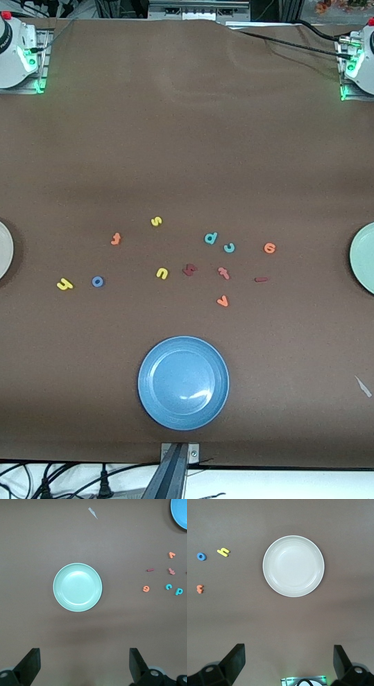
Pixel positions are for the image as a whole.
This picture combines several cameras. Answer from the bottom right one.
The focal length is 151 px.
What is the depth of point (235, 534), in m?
0.480
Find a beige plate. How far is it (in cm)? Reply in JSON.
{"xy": [293, 566], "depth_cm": 50.5}
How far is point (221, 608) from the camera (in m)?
0.555
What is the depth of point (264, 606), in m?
0.552
